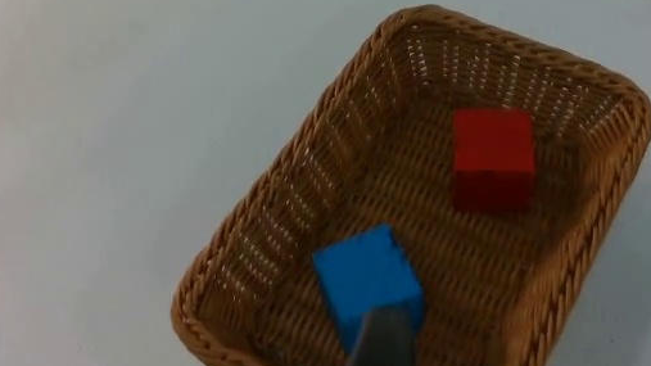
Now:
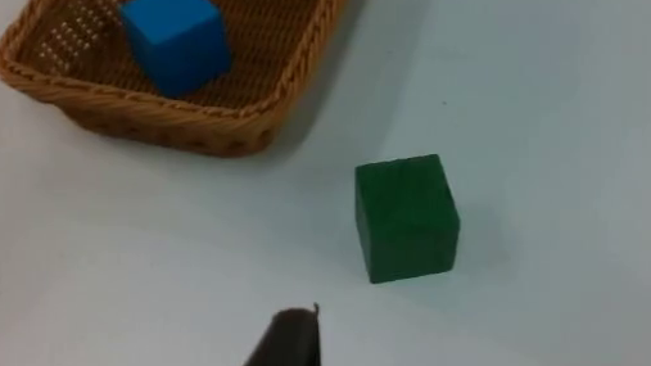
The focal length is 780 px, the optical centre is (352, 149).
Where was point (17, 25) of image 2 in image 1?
[205, 258]
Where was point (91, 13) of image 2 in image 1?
[283, 229]
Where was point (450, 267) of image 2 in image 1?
out of view
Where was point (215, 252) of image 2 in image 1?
out of view
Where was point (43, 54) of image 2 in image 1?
[225, 285]
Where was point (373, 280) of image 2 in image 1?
out of view
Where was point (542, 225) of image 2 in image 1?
out of view
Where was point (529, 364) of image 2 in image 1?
out of view
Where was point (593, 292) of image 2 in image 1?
out of view
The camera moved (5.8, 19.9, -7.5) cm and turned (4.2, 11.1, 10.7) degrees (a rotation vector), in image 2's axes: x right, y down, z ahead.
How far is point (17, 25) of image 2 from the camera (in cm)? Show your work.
Match in image 1: (205, 258)
Lens distortion: small
Corrected for the turn = (205, 258) rotated by (-4.2, -11.1, -10.7) degrees = (69, 367)
Shift in y = 367 - 25 = 342 px
Pixels from centre = 367 - 149 = 218 px
Depth = (focal length * move down - pixels from centre * move ahead) / shift = (780 * 19.9 - 218 * (-7.5)) / 342 = (15522 - (-1635)) / 342 = 17157 / 342 = 50.2 cm
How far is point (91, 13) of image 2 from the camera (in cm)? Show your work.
Match in image 1: (283, 229)
Lens distortion: small
Corrected for the turn = (283, 229) rotated by (-4.2, -11.1, -10.7) degrees = (148, 318)
Shift in y = 318 - 13 = 305 px
Pixels from centre = 318 - 149 = 169 px
Depth = (focal length * move down - pixels from centre * move ahead) / shift = (780 * 19.9 - 169 * (-7.5)) / 305 = (15522 - (-1267.5)) / 305 = 16789.5 / 305 = 55.0 cm
